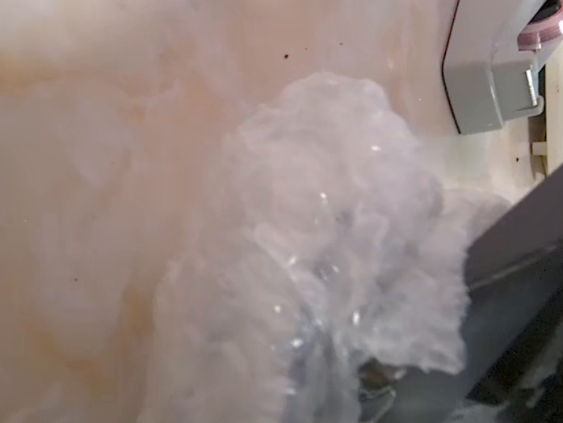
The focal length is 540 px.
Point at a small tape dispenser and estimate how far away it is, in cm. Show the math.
Position in the image: (498, 45)
Edges: (450, 24), (555, 51)
Size in pixels = √((555 - 450)² + (51 - 24)²) = 108 px
Physical size ≈ 6.5 cm
Depth = focal length · physical size / size in pixels = 540 · 6.5 / 108 = 32.5 cm
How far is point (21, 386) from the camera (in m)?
0.11
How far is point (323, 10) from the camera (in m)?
0.20
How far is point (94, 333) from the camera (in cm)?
12.0
